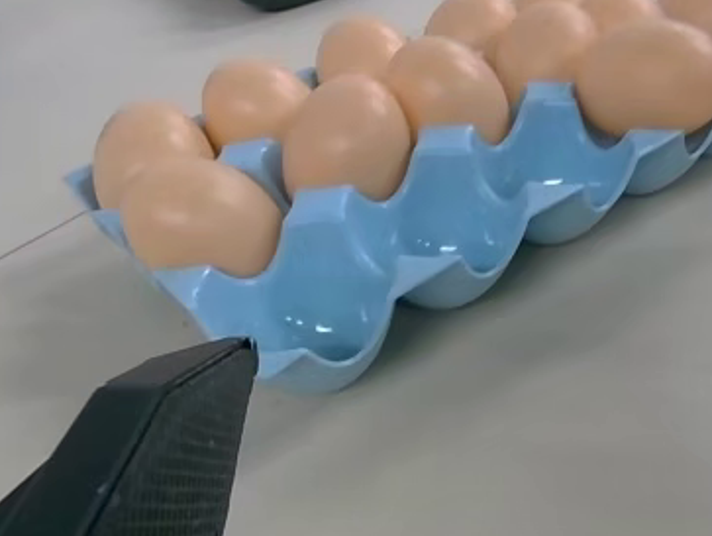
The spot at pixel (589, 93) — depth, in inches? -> 9.4 inches
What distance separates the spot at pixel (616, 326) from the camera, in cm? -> 20.5 centimetres
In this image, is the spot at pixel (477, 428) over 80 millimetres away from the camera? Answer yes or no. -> yes
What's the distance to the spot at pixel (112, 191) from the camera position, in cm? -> 23.6 centimetres
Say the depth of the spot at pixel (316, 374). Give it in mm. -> 187 millimetres
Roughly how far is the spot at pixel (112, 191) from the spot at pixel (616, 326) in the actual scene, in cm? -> 14.9 centimetres
